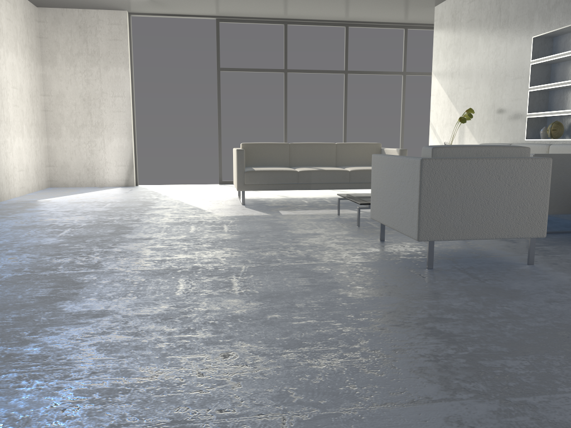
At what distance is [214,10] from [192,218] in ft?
12.8

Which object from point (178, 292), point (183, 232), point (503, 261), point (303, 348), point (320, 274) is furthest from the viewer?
point (183, 232)

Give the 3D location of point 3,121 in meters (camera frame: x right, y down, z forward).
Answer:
(-3.22, -1.06, 5.64)

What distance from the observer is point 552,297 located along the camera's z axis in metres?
2.18

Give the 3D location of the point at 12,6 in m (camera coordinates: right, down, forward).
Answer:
(-3.30, -2.50, 5.97)

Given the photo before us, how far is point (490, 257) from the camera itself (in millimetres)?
2933

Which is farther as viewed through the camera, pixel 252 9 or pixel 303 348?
pixel 252 9

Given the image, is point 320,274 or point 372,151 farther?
point 372,151

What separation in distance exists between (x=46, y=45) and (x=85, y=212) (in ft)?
11.5

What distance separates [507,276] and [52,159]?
21.5 feet

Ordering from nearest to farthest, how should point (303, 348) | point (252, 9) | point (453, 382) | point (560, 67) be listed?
1. point (453, 382)
2. point (303, 348)
3. point (560, 67)
4. point (252, 9)

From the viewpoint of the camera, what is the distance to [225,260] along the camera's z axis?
2846mm

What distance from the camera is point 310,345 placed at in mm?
1667

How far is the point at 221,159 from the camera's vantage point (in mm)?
7666

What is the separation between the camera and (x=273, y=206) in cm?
517

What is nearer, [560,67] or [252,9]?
[560,67]

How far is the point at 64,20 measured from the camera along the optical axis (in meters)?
6.91

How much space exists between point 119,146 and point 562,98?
5.67 m

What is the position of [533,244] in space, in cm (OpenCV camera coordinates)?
(137, 17, 273)

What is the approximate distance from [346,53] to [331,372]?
6.96 m

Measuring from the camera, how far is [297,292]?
2.25m

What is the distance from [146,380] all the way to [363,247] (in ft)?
6.56

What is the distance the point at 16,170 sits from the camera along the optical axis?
598 cm
